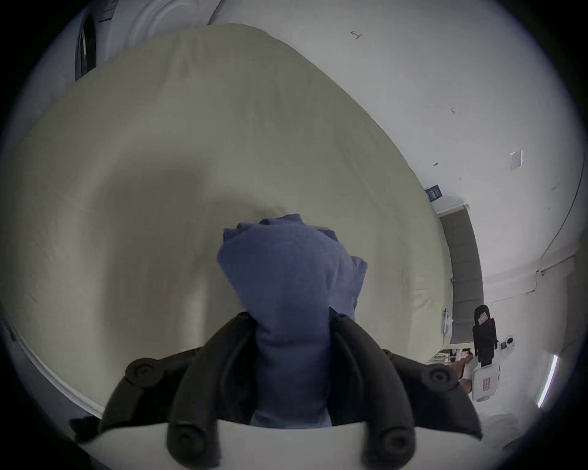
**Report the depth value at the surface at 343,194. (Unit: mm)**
294 millimeters

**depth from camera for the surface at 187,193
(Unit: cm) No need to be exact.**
14 centimeters

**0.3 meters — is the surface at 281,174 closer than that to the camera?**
Yes

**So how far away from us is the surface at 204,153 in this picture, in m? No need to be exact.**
0.16 meters

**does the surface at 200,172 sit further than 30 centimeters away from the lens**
No

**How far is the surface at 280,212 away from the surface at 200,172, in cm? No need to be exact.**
10 centimeters

